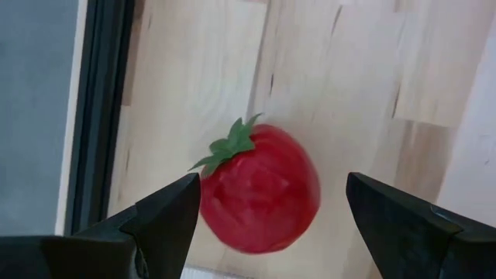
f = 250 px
### how wide the red tomato is? Reply in plain English.
60mm

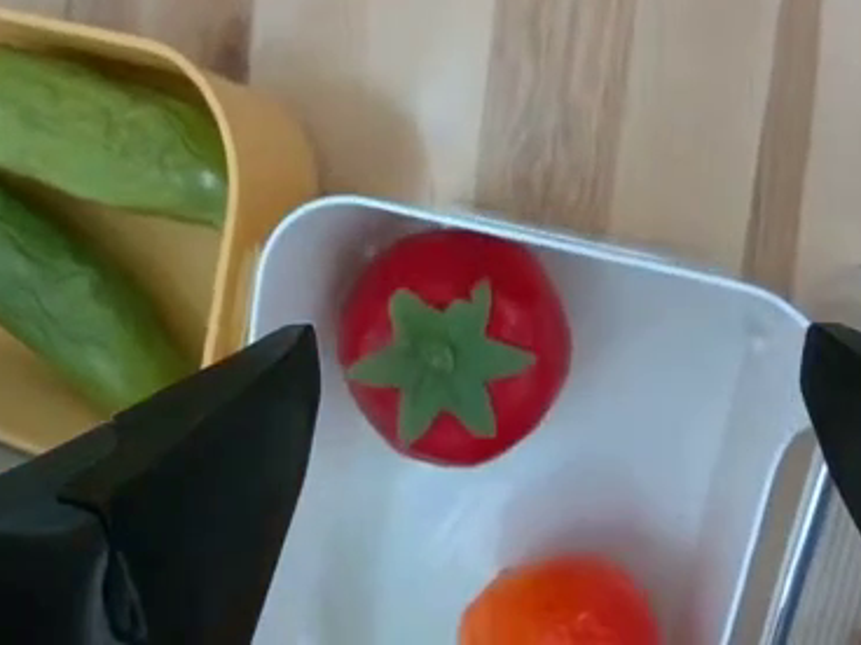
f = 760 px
### how wide the round red tomato @ [455, 342] is? Reply in plain English.
61mm

